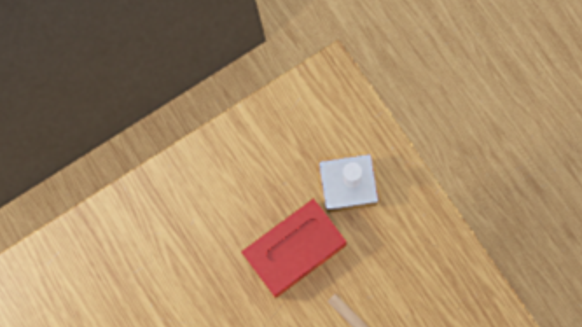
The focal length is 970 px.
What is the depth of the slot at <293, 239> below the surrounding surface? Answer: 0.006 meters
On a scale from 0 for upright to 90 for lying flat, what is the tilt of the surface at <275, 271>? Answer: 90°
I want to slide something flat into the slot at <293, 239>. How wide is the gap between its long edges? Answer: 0.017 meters
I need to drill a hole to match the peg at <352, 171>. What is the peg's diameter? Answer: 0.022 meters
